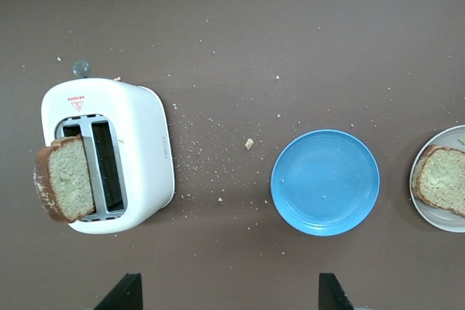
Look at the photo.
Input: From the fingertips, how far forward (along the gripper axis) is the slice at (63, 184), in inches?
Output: 8.2
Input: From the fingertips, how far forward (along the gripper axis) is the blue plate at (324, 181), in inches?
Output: 15.8
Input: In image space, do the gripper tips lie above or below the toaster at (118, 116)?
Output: Below.
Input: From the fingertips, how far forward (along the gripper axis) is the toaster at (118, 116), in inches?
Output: 9.9
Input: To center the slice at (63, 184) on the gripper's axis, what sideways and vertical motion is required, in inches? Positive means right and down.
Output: (-8.8, -0.9)
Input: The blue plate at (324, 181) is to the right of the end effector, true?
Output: Yes.
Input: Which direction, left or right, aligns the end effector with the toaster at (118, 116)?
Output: left
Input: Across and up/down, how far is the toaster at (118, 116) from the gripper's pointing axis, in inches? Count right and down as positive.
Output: (-6.7, -4.2)
